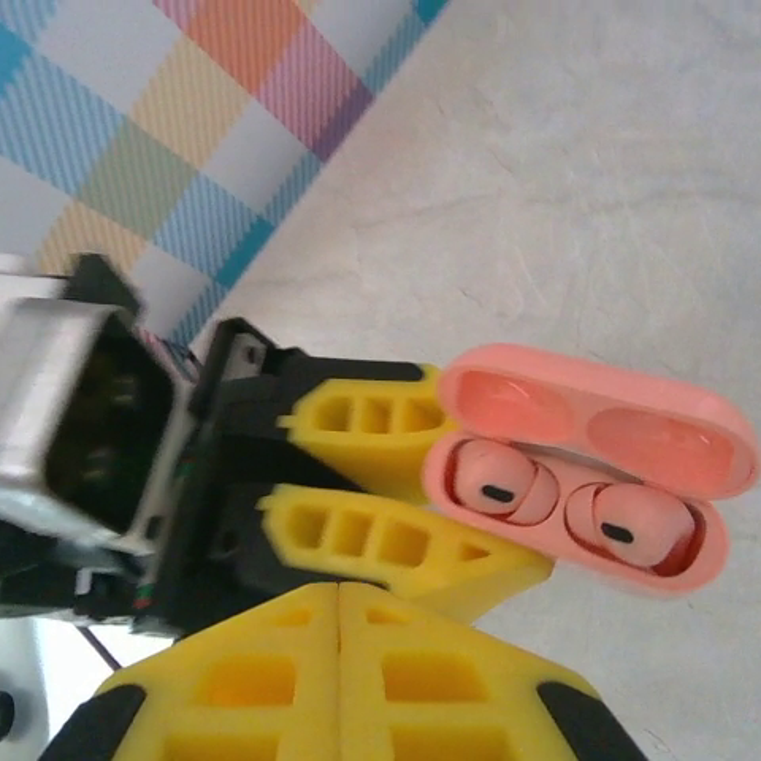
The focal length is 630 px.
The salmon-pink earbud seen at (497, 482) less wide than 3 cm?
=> yes
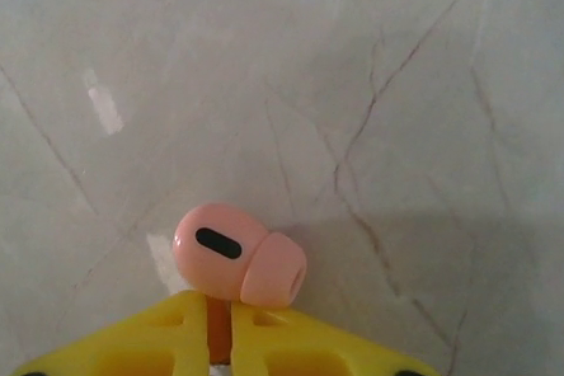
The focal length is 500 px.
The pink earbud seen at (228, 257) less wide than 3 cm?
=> yes
